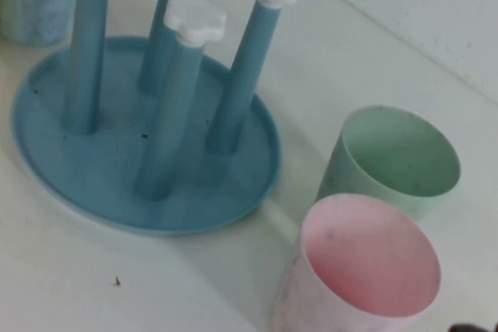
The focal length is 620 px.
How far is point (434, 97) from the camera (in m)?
0.585
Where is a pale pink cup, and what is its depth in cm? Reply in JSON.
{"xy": [361, 275], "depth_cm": 37.5}
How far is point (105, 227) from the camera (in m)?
0.387
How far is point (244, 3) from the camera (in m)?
0.594
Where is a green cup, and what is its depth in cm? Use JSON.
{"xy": [391, 157], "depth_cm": 42.3}
